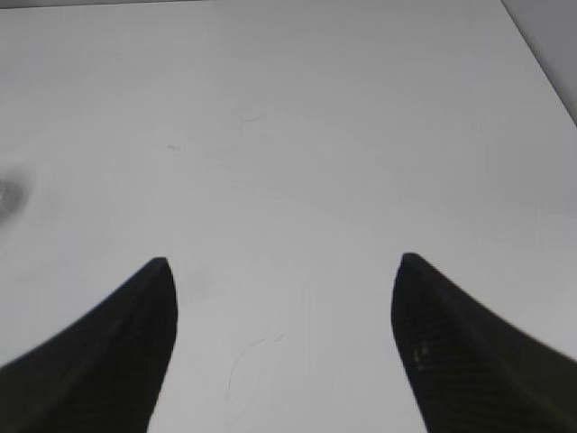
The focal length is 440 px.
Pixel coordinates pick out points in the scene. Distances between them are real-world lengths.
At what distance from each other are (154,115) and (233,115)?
0.242ft

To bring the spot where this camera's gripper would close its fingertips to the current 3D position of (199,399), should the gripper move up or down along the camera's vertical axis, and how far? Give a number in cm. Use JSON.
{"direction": "down", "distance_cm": 8.3}

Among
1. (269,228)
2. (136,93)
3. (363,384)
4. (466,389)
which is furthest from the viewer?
(136,93)

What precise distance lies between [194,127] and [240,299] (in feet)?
0.60

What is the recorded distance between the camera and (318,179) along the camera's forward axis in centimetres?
35.0

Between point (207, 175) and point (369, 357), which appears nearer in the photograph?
point (369, 357)

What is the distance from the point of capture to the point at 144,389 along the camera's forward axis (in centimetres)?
9.7

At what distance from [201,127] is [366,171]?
154 millimetres

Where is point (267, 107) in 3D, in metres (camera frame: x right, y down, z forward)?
(-0.022, -0.087, 0.415)

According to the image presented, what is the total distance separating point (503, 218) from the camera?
0.32 metres

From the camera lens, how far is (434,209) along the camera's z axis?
1.066ft

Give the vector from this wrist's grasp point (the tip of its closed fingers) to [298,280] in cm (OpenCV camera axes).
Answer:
(0.7, 2.7, 16.7)

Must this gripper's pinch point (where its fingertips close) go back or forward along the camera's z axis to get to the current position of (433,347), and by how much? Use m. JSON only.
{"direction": "back", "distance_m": 0.025}

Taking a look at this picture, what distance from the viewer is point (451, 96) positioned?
41.5 centimetres

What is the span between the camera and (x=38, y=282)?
0.29 m

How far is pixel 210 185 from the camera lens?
13.77 inches

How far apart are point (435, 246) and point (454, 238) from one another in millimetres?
16

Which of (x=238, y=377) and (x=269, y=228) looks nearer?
(x=238, y=377)

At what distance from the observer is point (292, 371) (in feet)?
0.82

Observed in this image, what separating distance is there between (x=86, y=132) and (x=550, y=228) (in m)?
0.38

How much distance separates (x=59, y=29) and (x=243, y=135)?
1.012 feet

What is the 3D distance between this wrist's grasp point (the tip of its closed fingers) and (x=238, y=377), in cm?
15.0

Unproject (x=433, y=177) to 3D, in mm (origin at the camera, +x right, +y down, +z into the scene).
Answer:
(112, -18, 347)

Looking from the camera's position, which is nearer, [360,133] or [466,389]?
[466,389]

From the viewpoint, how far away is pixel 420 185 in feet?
1.12

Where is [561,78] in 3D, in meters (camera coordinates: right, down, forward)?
(0.269, -0.120, 0.443)

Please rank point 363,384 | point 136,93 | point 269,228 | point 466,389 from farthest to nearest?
point 136,93 → point 269,228 → point 363,384 → point 466,389
